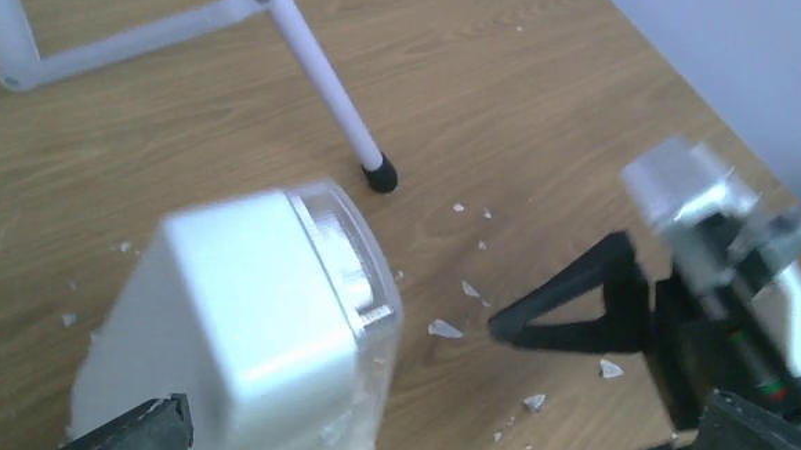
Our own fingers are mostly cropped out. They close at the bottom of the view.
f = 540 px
> what in-plane offset gets the end effector aligned with the metronome near [258, 326] in the wrist cam view
[meters]
Left 0.032 m, then up 0.016 m.
> Robot, how far forward along the approach axis is the metronome near [258, 326] from your fingertips in meters?
0.009 m.
